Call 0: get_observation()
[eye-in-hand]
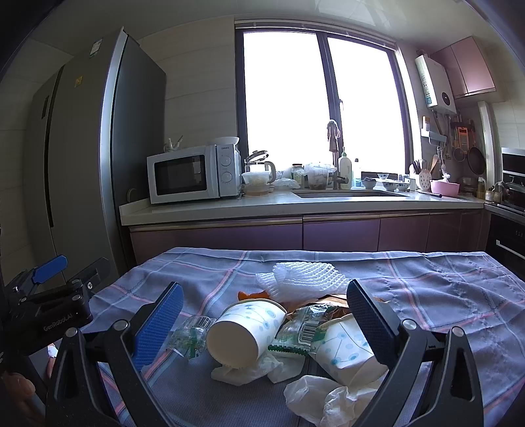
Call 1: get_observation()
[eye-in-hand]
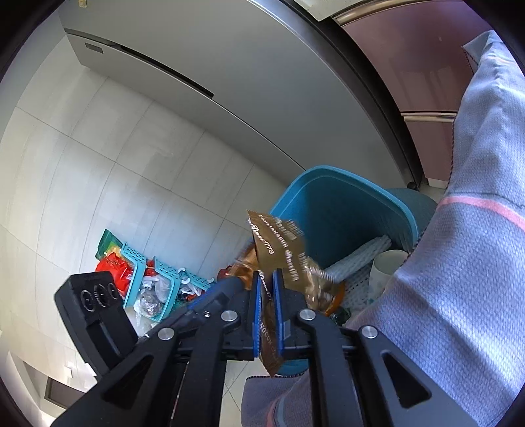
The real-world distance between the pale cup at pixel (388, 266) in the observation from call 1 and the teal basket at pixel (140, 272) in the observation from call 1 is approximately 0.993 m.
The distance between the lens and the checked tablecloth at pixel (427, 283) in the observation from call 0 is 0.277 m.
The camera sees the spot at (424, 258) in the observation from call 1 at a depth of 0.072 m.
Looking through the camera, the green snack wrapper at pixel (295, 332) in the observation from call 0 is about 0.181 m away.
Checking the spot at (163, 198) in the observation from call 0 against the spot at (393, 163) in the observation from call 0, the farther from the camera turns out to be the spot at (393, 163) in the observation from call 0.
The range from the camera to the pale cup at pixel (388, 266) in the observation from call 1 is 0.214 m.
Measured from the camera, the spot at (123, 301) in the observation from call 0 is 0.286 m away.
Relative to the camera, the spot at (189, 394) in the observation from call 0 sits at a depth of 0.141 m.
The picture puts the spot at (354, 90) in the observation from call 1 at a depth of 0.371 m.
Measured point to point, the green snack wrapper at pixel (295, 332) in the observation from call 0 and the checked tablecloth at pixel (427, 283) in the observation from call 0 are 0.290 m apart.
